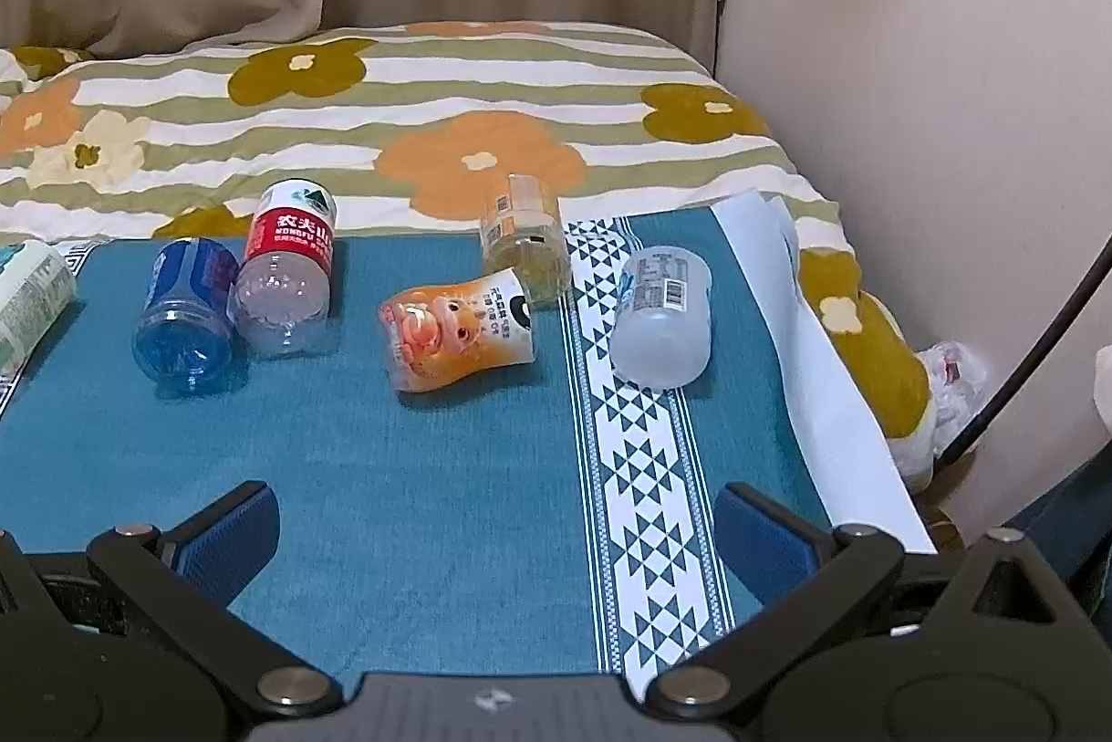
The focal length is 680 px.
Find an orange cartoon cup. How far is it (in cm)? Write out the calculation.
Location: (442, 331)
Opposite edges: (386, 346), (529, 317)
Apparent size = √((529 - 386)² + (346 - 317)²) = 146 px
Real size ≈ 8.2 cm
Distance from the camera = focal length × real size / apparent size = 680 × 8.2 / 146 = 38.2 cm
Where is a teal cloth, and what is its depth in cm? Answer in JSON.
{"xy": [432, 546], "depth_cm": 33.5}
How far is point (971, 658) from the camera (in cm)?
5.1
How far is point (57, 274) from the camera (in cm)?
42.6
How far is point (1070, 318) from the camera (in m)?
0.411
